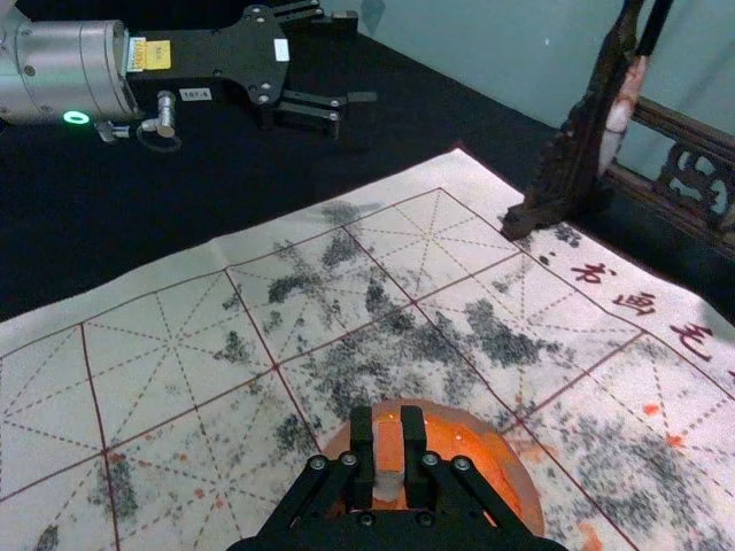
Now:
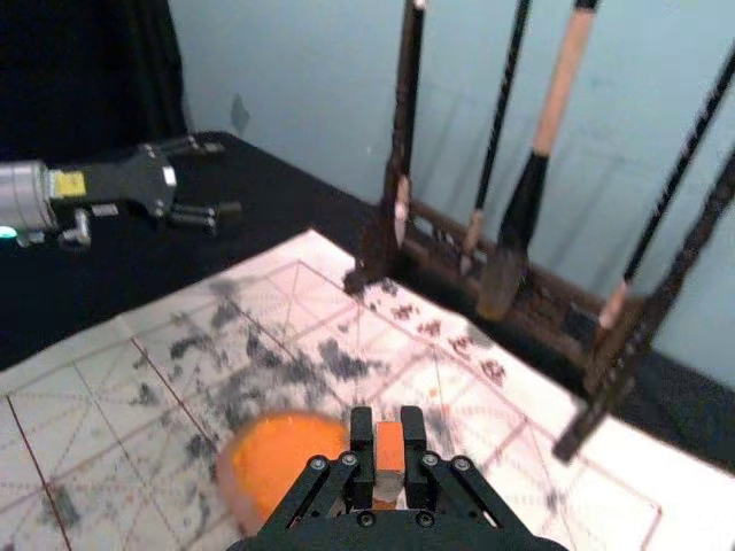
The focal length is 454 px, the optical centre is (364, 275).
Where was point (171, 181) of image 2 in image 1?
[283, 59]
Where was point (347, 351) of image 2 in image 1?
[507, 322]
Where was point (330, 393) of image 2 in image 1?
[481, 382]
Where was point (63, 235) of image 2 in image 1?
[142, 126]
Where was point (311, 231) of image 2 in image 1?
[458, 150]
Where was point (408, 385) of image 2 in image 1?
[606, 389]
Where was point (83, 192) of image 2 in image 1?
[169, 67]
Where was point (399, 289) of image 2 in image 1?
[583, 241]
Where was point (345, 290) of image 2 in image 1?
[503, 234]
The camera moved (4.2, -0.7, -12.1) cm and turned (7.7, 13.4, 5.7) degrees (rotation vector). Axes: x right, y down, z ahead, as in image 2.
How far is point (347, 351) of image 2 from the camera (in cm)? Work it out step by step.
Same point in image 1: (507, 322)
Lens distortion: small
Without the rotation = (507, 322) rotated by (-7.7, -13.4, -5.7) degrees = (405, 372)
Parallax in x = 405 - 347 = 58 px
Pixels from centre = 405 - 364 = 41 px
Depth = (focal length * move right - pixels from centre * move ahead) / parallax = (454 * 4.2 - 41 * (-12.1)) / 58 = (1906.8 - (-496.1)) / 58 = 2402.9 / 58 = 41.4 cm
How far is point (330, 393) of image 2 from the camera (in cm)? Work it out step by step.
Same point in image 1: (481, 382)
Lens distortion: small
Without the rotation = (481, 382) rotated by (-7.7, -13.4, -5.7) degrees = (388, 437)
Parallax in x = 388 - 330 = 58 px
Pixels from centre = 388 - 364 = 24 px
Depth = (focal length * move right - pixels from centre * move ahead) / parallax = (454 * 4.2 - 24 * (-12.1)) / 58 = (1906.8 - (-290.4)) / 58 = 2197.2 / 58 = 37.9 cm
